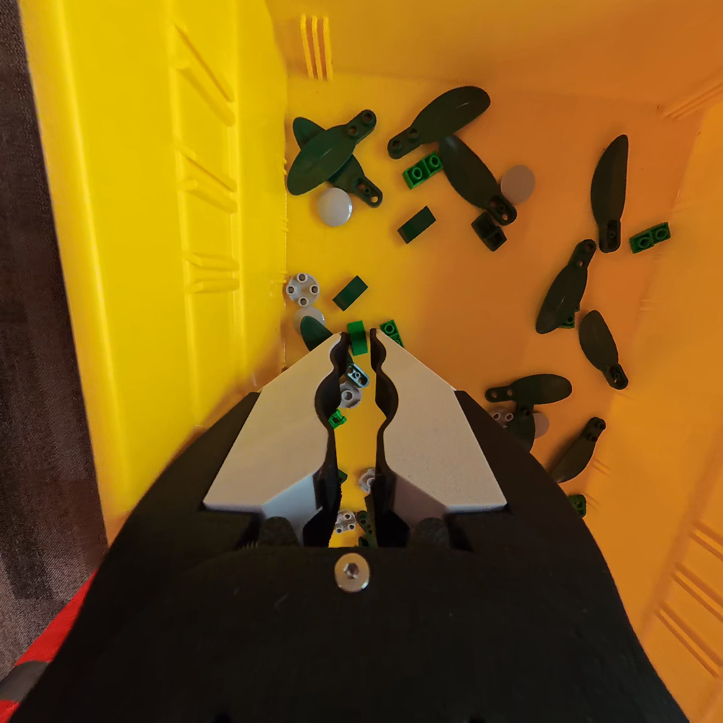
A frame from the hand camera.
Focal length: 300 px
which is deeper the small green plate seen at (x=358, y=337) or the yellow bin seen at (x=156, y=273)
That's the small green plate.
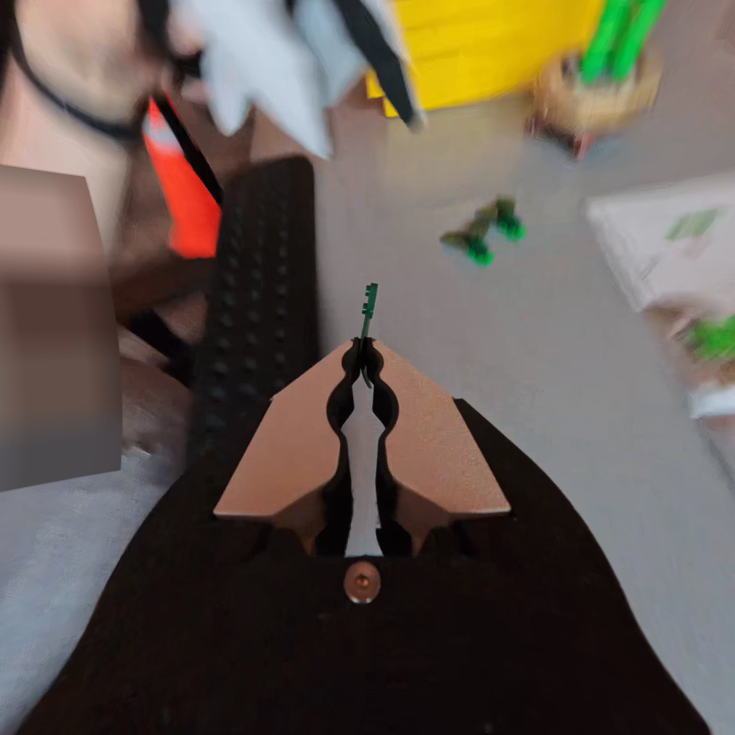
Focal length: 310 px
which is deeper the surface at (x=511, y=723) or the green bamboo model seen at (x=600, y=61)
That's the green bamboo model seen at (x=600, y=61).
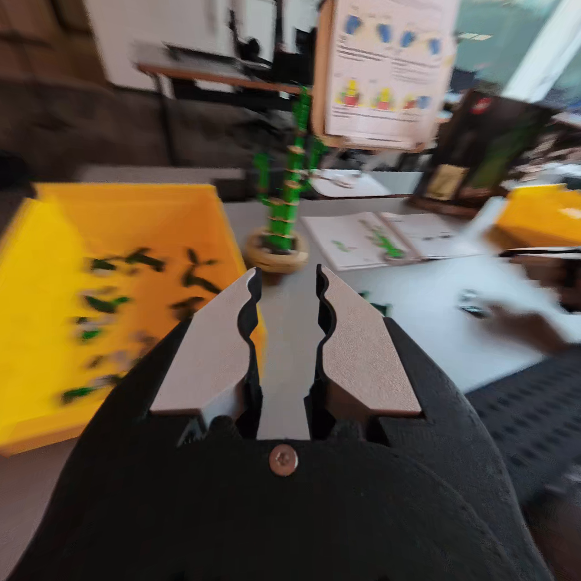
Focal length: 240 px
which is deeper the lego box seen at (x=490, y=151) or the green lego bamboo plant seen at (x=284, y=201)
That's the lego box.
